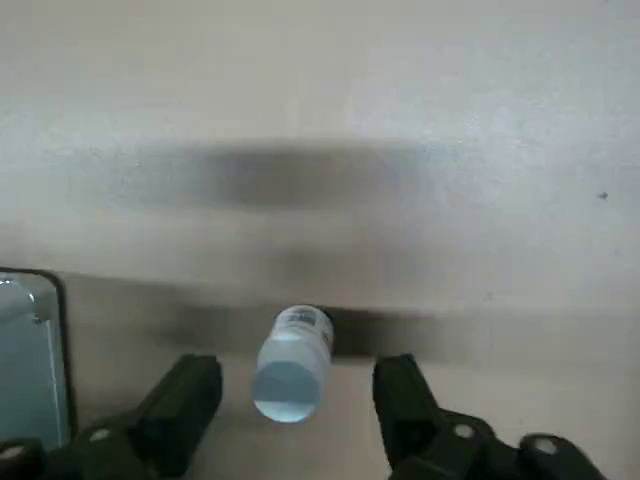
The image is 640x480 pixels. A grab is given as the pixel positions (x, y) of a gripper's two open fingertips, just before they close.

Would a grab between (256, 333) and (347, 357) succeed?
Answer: Yes

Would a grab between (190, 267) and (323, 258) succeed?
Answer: No

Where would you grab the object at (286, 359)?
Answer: [[247, 330], [352, 372]]

